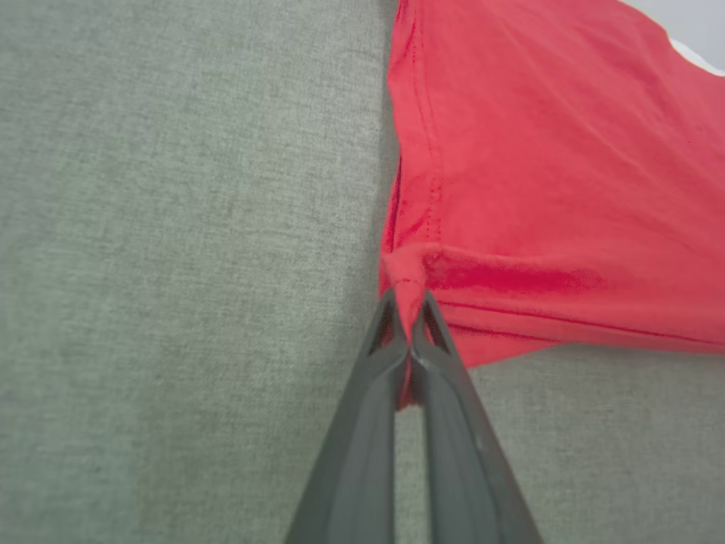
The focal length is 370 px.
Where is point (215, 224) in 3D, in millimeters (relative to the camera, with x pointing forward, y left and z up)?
(118, 45, 15)

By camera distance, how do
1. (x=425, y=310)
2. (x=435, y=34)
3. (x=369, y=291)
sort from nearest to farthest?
1. (x=425, y=310)
2. (x=369, y=291)
3. (x=435, y=34)

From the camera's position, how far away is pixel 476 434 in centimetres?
6.1

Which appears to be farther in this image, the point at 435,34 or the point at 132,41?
the point at 435,34

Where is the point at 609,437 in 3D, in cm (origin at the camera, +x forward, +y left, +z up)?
(12.4, -9.2, -6.1)

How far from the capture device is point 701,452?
131mm

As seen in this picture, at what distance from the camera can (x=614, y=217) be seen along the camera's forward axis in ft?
0.546

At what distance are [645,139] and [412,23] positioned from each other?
146 mm

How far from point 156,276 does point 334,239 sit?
5.4 cm

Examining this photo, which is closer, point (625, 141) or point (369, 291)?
point (369, 291)

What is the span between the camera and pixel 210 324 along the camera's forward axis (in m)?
0.108

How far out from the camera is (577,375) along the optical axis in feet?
0.423

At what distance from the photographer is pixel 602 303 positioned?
0.144 meters

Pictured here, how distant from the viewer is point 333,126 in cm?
14.4

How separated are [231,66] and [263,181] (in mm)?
53

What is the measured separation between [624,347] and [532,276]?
5.3 centimetres

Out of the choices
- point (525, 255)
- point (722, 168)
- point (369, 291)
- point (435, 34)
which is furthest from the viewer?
point (722, 168)

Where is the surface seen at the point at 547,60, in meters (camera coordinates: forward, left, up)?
(0.200, -0.104, 0.120)

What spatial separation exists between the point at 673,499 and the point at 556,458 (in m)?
0.057

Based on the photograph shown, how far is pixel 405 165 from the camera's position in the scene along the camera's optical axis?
0.471ft

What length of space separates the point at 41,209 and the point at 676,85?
1.175 feet

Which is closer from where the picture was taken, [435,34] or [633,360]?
[633,360]

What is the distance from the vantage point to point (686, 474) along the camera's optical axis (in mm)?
126
